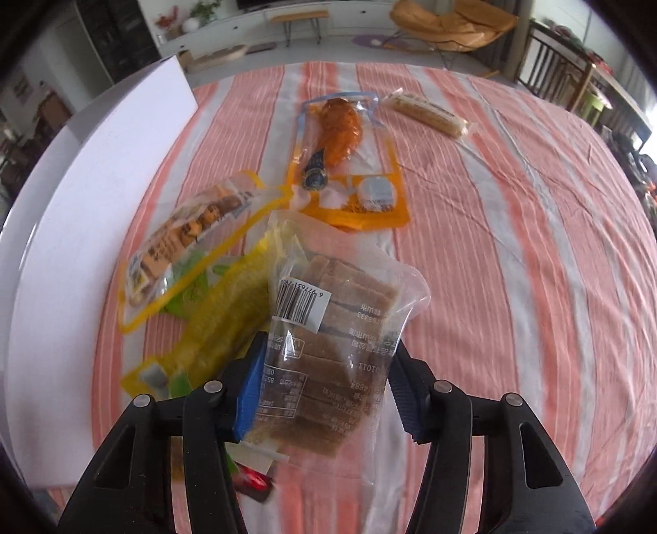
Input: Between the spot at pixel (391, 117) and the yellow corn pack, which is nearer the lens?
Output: The yellow corn pack.
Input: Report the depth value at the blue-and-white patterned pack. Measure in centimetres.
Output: No blue-and-white patterned pack visible.
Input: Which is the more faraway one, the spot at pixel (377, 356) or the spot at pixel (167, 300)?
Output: The spot at pixel (167, 300).
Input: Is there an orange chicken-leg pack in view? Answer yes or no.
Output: Yes.
